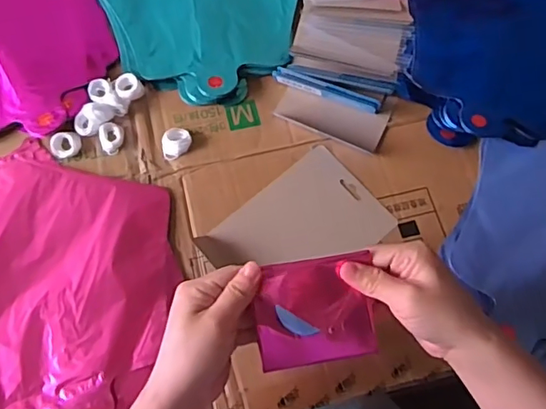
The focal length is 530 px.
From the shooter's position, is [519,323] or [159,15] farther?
[159,15]

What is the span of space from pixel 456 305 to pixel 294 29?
1.209 ft

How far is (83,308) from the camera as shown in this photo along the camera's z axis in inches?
18.93

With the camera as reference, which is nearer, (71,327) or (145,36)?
(71,327)

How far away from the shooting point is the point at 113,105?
549 mm

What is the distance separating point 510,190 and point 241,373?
323 millimetres

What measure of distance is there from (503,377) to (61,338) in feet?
1.181

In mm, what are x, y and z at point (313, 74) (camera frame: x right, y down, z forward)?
(43, -138, 557)

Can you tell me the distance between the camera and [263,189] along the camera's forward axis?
1.774ft

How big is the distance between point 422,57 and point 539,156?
16.4 cm

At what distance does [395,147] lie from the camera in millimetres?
557

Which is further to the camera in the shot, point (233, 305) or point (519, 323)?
point (519, 323)

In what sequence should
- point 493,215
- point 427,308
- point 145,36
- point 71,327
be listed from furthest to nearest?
point 145,36 > point 493,215 > point 71,327 > point 427,308

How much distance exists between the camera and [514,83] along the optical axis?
58.1cm

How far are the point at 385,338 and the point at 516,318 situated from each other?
12.4cm

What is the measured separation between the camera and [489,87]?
571mm

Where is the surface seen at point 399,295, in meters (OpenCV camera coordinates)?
(0.090, 0.064, 0.377)

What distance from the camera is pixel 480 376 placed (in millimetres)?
391

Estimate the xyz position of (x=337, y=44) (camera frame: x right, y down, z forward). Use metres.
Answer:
(0.073, -0.180, 0.588)

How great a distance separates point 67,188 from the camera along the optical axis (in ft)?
1.714

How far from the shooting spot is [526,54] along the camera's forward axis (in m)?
0.602

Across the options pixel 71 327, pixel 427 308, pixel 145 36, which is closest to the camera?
pixel 427 308

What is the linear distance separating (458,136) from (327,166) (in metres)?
0.143
